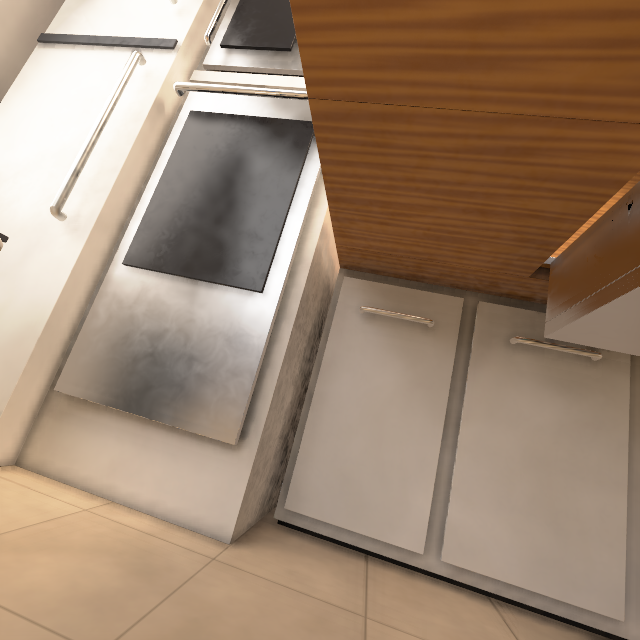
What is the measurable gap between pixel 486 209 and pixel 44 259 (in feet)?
4.002

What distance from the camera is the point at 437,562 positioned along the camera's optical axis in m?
0.950

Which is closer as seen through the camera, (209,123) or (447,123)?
(447,123)

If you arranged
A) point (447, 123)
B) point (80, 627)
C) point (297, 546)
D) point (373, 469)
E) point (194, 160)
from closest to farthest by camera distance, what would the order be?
1. point (80, 627)
2. point (447, 123)
3. point (297, 546)
4. point (373, 469)
5. point (194, 160)

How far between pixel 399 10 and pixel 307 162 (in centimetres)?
65.8

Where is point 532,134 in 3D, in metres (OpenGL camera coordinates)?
(0.348, 0.304, -0.568)

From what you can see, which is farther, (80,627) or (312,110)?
(312,110)

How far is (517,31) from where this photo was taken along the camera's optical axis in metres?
0.439

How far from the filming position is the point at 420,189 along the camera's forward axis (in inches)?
29.88

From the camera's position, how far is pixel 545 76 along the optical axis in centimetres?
48.0

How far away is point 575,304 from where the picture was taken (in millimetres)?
780

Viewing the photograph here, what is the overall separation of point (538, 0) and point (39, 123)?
1.515 meters

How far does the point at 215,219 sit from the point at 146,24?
90.4cm

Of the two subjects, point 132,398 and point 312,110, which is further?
point 132,398

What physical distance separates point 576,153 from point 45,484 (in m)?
1.368

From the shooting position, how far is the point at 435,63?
1.644ft

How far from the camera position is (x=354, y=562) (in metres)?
0.925

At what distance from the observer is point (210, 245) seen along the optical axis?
1.026m

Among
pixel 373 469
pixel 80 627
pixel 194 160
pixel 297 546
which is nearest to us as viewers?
pixel 80 627

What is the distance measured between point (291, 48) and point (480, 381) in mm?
1309

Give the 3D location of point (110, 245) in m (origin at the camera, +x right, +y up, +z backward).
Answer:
(-0.677, 0.241, -1.120)

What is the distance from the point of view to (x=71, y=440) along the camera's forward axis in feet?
3.141

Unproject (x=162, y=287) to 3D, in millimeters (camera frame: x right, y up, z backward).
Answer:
(-465, 96, -1023)
